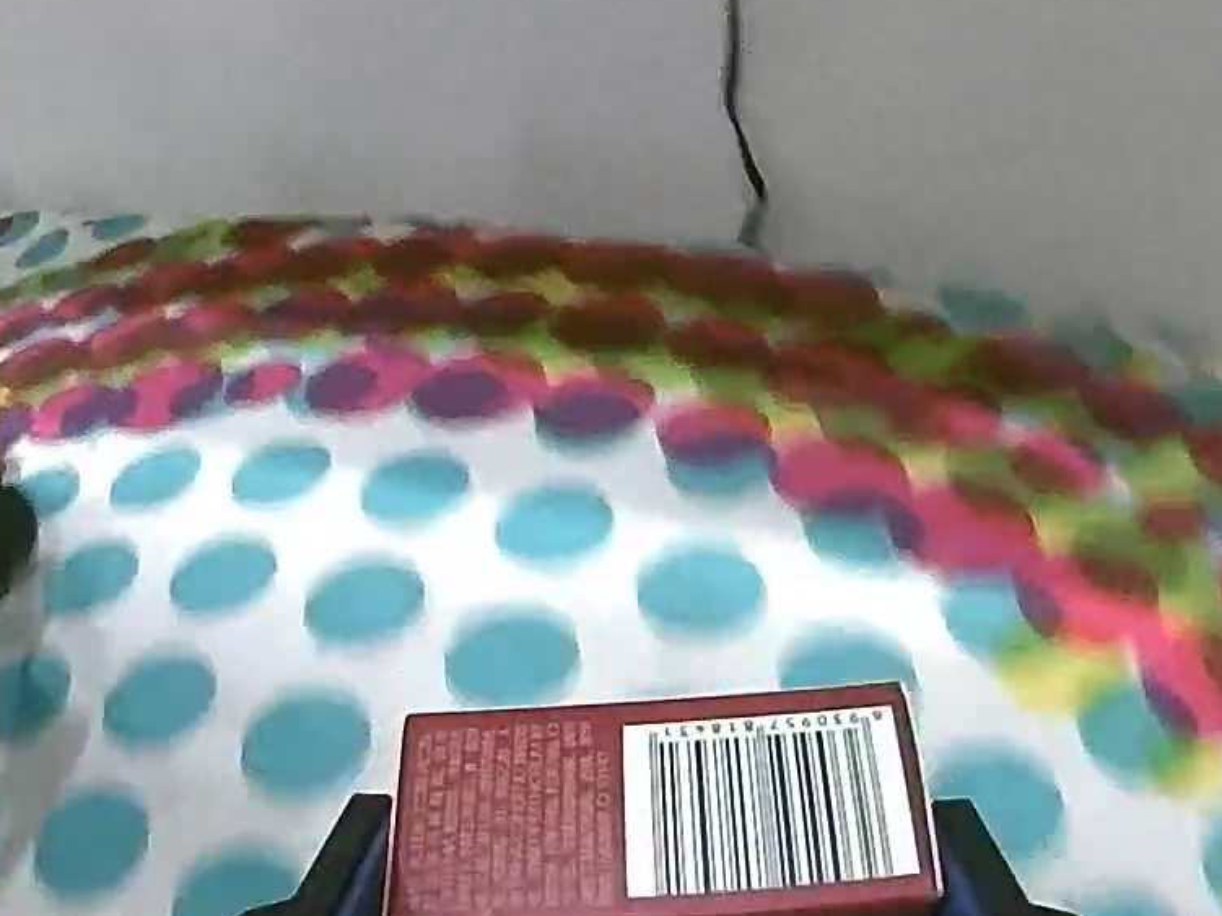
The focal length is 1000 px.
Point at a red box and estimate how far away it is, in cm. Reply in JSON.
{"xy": [695, 846], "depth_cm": 10.3}
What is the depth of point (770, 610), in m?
0.188
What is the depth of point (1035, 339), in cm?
25.2
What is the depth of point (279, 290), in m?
0.282
